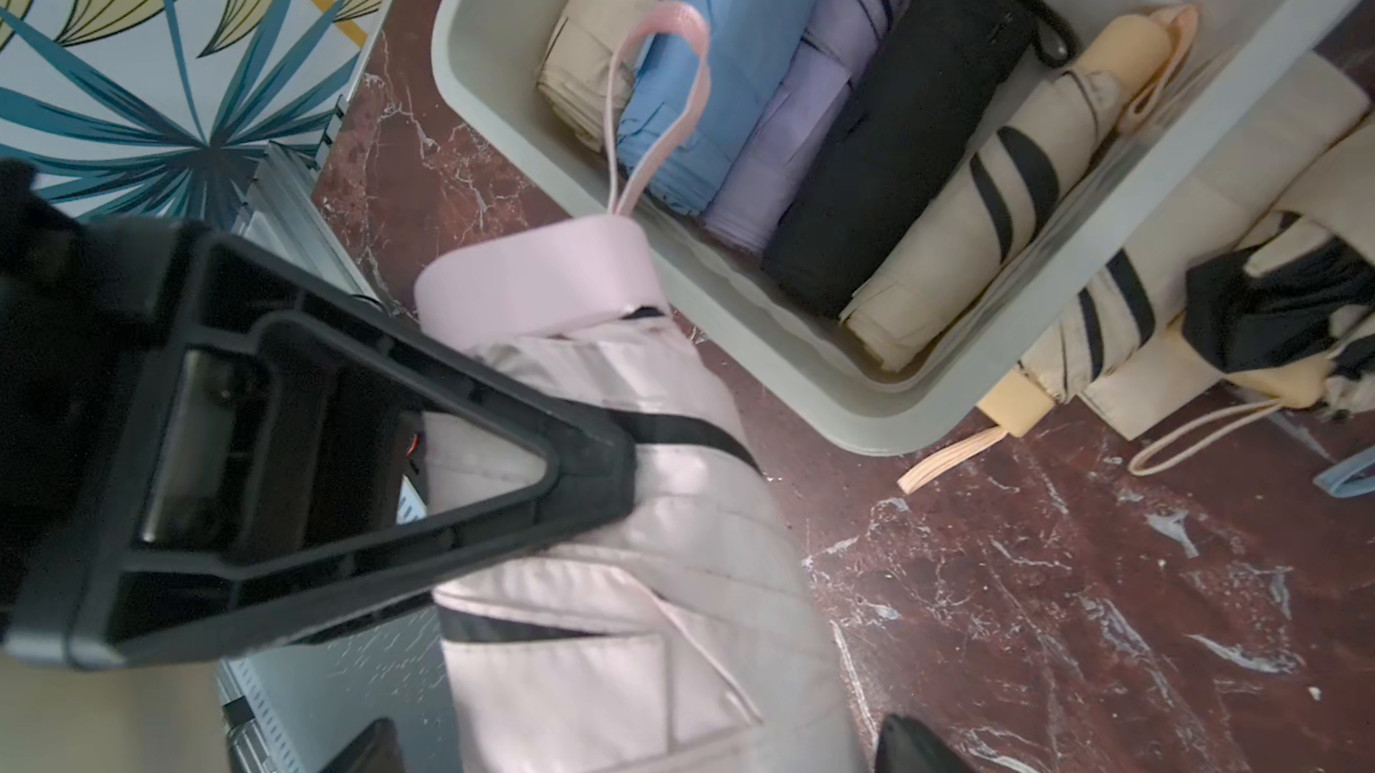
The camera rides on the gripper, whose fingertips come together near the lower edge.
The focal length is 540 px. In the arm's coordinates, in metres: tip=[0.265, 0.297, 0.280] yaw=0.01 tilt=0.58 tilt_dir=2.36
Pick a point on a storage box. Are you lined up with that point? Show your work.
Storage box: pixel (842, 414)
Where the gripper would land: (645, 746)
Error right in the image ≈ 0.021 m
Error up in the image ≈ 0.054 m
Image right, in the arm's axes = (cos(yaw), sin(yaw)) = (cos(0.01), sin(0.01)) = (1.000, 0.010)
Image up, in the arm's axes = (-sin(yaw), cos(yaw)) = (-0.010, 1.000)
Move = error right × image right + error up × image up = 0.021 × (1.000, 0.010) + 0.054 × (-0.010, 1.000) = (0.020, 0.054) m
Target = tip + move = (0.265, 0.297) + (0.020, 0.054) = (0.285, 0.351) m
Length of the move = √(0.020² + 0.054²) = 0.058 m
Lined up (within 0.02 m)? 0.058 ≥ 0.02, so no
